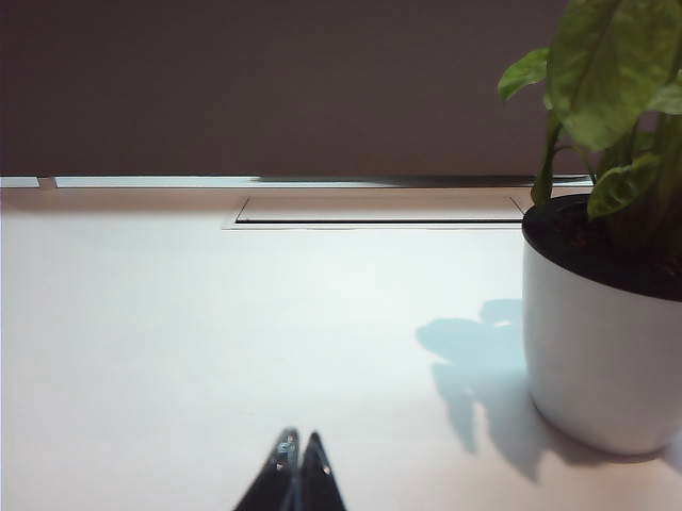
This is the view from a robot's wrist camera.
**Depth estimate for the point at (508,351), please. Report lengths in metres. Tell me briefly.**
The estimated depth of the point at (508,351) from the camera is 0.379 m.

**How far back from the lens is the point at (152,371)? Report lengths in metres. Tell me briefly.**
The point at (152,371) is at a depth of 0.363 m.

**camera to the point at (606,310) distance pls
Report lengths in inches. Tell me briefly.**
The point at (606,310) lies at roughly 9.3 in from the camera.

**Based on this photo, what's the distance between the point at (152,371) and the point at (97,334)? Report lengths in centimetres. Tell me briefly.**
The Euclidean distance from the point at (152,371) to the point at (97,334) measures 7.8 cm.

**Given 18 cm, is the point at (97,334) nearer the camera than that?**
Nope

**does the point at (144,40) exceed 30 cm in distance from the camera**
Yep

